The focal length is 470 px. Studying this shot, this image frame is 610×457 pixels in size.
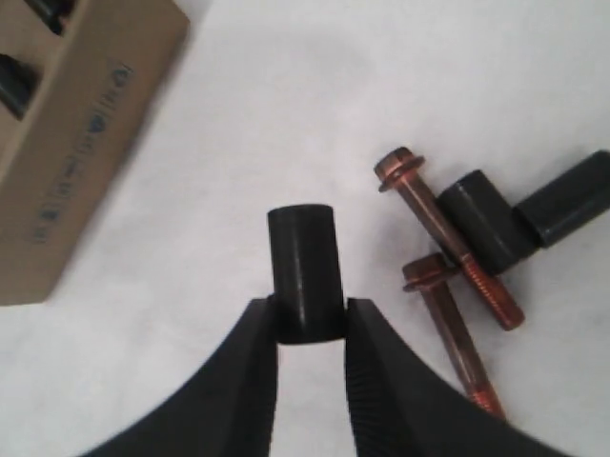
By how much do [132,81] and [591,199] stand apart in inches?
6.92

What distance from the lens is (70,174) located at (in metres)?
0.192

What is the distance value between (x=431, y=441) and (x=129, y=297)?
7.25 inches

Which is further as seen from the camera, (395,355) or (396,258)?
(396,258)

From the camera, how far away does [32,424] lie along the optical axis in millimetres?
226

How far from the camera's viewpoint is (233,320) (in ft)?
0.664

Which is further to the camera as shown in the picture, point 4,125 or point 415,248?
point 4,125

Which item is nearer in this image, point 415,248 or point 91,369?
point 415,248

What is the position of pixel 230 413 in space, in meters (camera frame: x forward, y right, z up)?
(0.069, -0.011, -0.030)

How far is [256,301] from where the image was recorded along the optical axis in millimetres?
113

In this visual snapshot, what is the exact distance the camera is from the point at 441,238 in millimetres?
171

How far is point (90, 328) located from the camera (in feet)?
0.726

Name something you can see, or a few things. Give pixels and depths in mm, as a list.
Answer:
- black sleeve [305, 271]: 114 mm
- loose bolt [448, 328]: 170 mm

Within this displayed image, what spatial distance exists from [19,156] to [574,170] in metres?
0.192

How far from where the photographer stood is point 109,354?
21.8cm

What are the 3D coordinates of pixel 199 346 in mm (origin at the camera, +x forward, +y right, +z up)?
(206, -46, -60)

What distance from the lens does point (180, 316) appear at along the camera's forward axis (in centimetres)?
20.9

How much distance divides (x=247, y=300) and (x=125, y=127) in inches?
3.59
